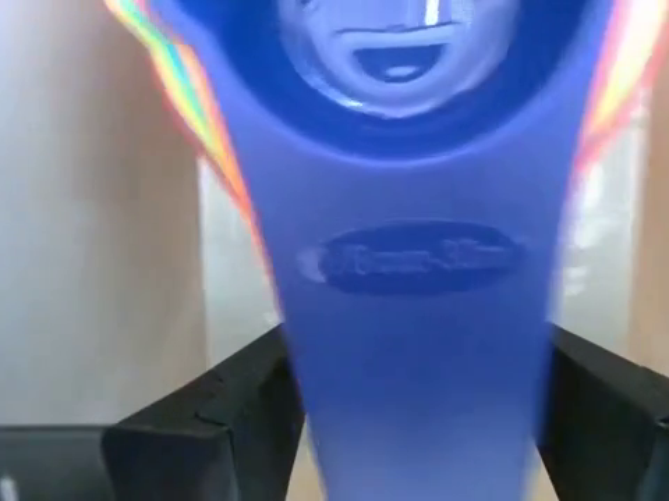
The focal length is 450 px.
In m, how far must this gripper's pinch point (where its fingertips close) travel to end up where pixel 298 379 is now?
0.04

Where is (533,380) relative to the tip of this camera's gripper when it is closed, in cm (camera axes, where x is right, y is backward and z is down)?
(1.7, 3.3, 0.2)

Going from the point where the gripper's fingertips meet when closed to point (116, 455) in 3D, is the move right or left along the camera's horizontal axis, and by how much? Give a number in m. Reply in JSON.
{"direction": "left", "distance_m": 0.035}

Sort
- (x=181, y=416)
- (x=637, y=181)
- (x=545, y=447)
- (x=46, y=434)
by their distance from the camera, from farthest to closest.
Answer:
1. (x=637, y=181)
2. (x=545, y=447)
3. (x=181, y=416)
4. (x=46, y=434)

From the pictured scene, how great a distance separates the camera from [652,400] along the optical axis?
0.06m

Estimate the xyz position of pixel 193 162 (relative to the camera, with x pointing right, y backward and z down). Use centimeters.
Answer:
(-3.9, -12.9, -2.5)

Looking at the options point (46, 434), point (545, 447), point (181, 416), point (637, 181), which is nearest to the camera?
point (46, 434)

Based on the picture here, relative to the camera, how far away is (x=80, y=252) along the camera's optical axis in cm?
13.3

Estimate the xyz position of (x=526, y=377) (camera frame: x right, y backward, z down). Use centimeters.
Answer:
(3.3, -7.5, 2.2)

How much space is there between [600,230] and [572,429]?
68 mm

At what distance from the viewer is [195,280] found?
134mm

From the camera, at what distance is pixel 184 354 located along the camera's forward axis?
13.9 cm

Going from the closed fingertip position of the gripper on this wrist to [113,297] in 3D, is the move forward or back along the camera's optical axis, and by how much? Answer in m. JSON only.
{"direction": "forward", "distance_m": 0.028}

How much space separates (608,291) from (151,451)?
0.12m

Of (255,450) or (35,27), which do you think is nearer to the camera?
(255,450)

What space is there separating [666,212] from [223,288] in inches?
4.93

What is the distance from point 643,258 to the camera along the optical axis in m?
0.12

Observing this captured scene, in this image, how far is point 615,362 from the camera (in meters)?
0.07

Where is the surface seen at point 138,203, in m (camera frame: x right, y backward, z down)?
(-0.055, -0.131, -0.013)

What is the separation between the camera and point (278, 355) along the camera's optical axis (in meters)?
0.08

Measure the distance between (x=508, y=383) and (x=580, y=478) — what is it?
0.061 feet

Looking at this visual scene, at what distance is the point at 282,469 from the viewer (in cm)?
8.1

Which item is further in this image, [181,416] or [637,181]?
[637,181]

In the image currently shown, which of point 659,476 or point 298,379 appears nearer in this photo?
point 659,476

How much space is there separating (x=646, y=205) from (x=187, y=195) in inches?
4.98

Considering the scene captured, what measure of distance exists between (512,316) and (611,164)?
7.3 cm

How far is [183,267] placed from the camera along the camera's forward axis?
0.13m
